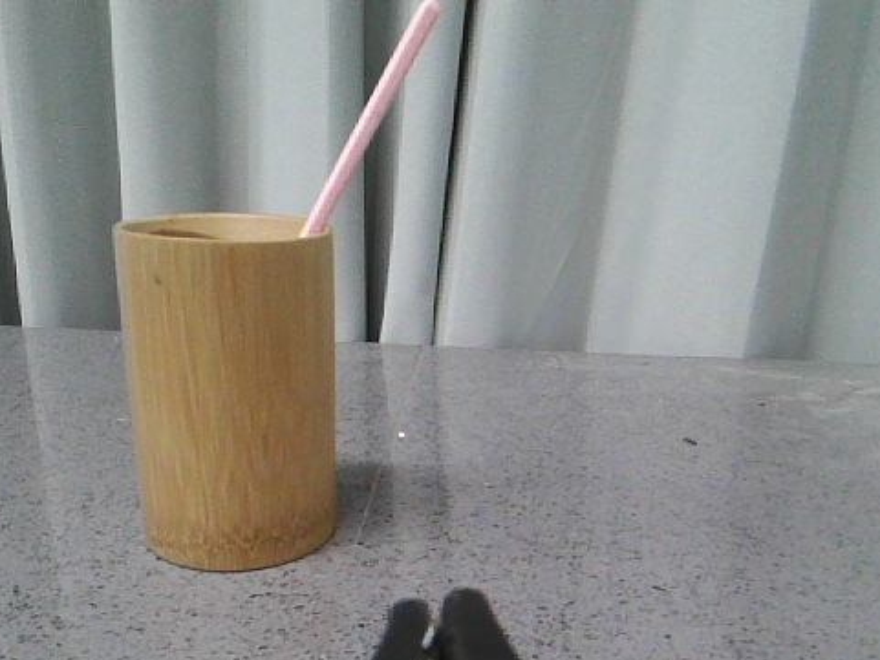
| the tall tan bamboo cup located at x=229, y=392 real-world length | 14.8 cm |
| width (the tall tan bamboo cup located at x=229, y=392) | 7.6 cm |
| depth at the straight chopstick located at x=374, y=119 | 35.0 cm |
